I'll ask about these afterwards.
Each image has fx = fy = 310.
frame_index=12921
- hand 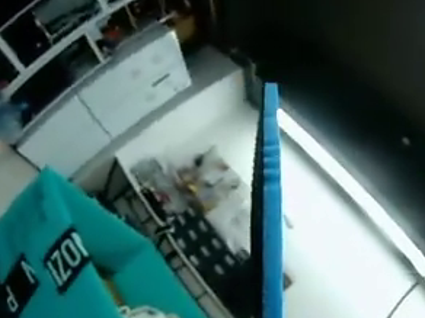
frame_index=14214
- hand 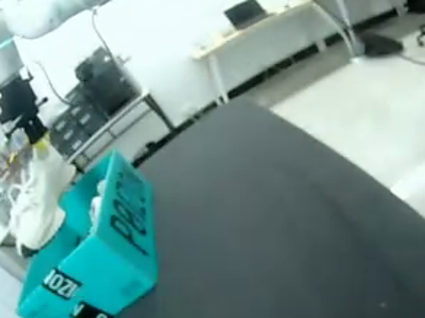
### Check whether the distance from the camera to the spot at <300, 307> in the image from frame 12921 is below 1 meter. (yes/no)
No.

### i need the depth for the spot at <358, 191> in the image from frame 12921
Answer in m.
2.81

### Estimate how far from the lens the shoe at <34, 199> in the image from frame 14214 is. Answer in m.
0.51

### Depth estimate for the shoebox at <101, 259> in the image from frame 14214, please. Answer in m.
0.47

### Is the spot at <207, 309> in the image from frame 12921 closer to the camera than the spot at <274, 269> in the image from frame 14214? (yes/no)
No.

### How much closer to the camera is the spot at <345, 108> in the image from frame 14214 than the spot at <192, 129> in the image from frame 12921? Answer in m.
1.88

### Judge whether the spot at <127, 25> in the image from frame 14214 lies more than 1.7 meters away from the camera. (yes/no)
Yes.

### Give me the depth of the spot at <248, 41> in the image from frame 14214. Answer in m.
3.24

